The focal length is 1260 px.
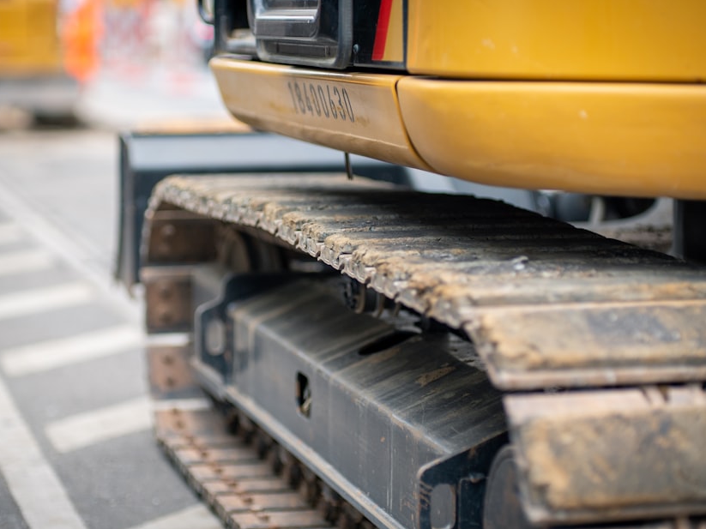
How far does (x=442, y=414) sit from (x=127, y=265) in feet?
9.43

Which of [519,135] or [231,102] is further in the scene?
[231,102]

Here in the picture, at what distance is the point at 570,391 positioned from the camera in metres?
2.36

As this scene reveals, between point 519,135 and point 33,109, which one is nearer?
point 519,135

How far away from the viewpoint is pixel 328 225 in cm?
337

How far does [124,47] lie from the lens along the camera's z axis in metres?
36.3

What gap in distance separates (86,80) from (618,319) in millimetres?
21479

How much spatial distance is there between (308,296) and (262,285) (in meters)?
0.33

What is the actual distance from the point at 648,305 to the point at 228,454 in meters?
2.76

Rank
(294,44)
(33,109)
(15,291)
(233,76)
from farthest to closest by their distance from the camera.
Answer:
1. (33,109)
2. (15,291)
3. (233,76)
4. (294,44)

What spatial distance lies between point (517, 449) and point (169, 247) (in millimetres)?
3391

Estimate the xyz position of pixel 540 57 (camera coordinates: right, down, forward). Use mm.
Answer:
(389, -428, 2619)

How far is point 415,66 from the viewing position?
9.40ft

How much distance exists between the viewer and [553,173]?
270 centimetres

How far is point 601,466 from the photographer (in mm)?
2272

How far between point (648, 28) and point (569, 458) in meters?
0.91

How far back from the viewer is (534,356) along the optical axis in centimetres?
232

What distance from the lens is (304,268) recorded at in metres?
5.34

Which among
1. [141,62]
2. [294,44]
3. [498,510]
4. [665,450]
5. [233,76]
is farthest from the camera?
[141,62]

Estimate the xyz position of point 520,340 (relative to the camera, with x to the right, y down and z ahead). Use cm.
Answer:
(31, 14, 234)

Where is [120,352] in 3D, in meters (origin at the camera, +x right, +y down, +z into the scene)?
(-1.29, 0.49, 6.99)

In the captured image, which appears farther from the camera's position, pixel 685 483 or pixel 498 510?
pixel 498 510

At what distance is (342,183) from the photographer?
4666mm
